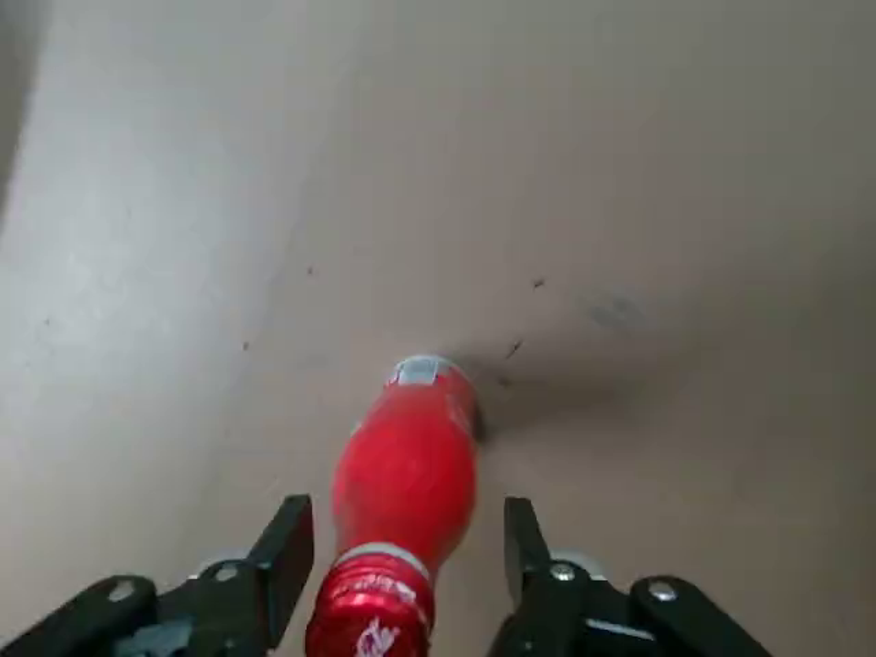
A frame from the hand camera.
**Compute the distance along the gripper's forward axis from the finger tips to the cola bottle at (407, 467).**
0.9 centimeters.

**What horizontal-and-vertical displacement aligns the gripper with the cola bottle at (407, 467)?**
0.2 centimeters to the left, 1.1 centimeters up.

